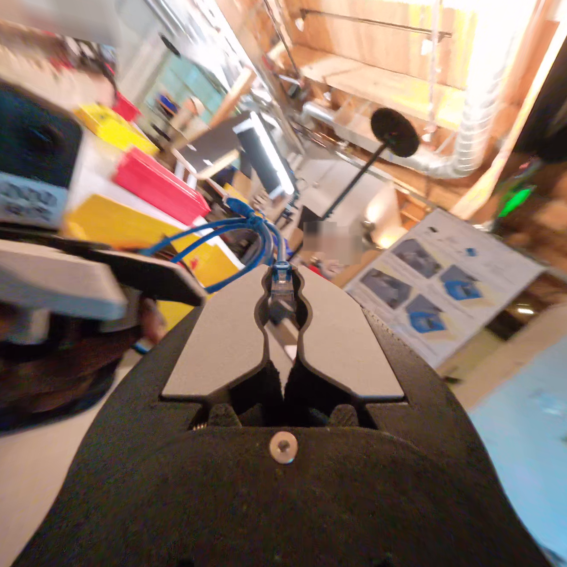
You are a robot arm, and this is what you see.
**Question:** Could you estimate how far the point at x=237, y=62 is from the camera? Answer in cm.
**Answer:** The camera is 473.2 cm from the point at x=237, y=62.

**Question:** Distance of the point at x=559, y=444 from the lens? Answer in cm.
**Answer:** Looks like 312.2 cm.

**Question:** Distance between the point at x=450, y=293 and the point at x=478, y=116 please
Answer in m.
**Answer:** Around 2.331 m.

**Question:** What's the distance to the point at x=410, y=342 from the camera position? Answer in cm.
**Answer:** Close to 56.5 cm.

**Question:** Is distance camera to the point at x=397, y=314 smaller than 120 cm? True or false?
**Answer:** true

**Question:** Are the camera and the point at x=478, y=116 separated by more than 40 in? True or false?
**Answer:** true

